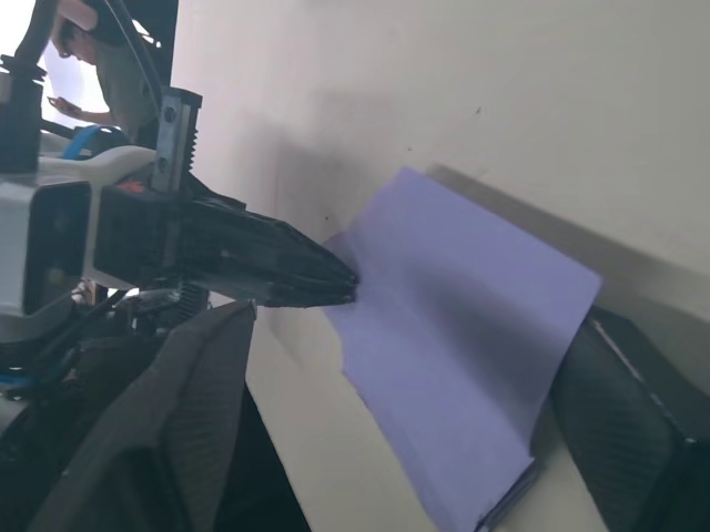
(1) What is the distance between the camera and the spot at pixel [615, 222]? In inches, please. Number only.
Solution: 3
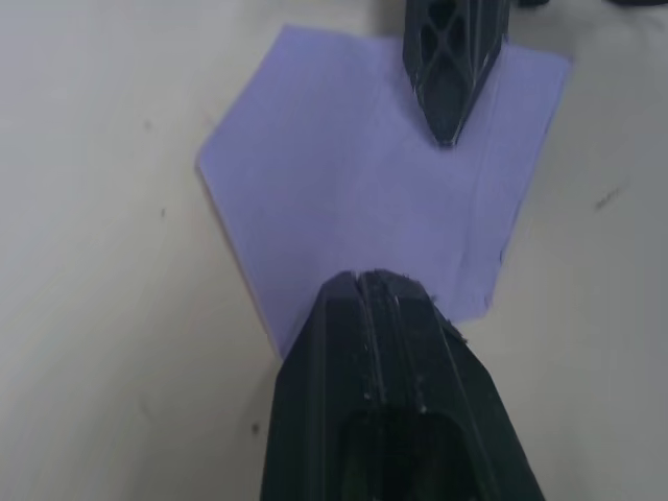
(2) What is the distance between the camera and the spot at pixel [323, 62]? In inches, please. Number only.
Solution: 5
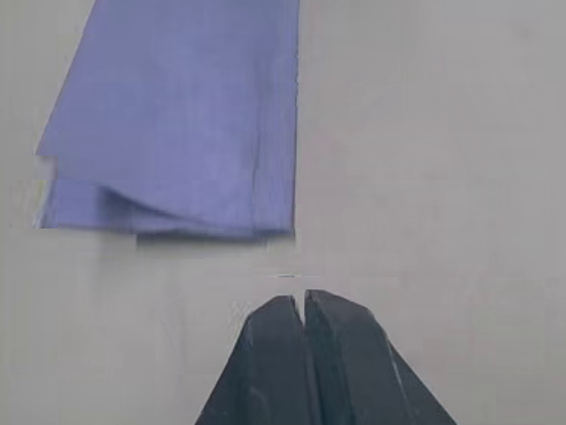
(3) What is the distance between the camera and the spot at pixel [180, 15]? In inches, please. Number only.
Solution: 6
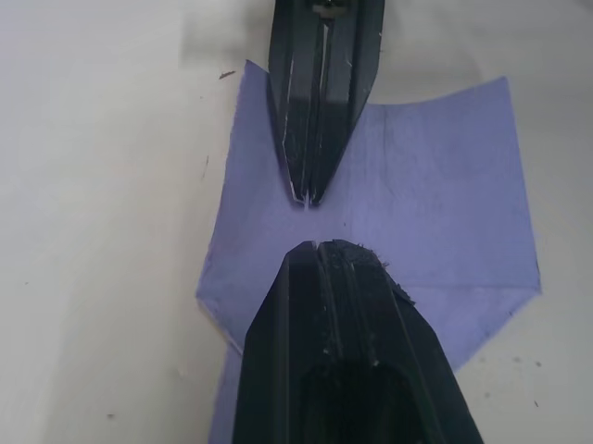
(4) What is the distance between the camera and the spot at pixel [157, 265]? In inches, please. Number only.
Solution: 4
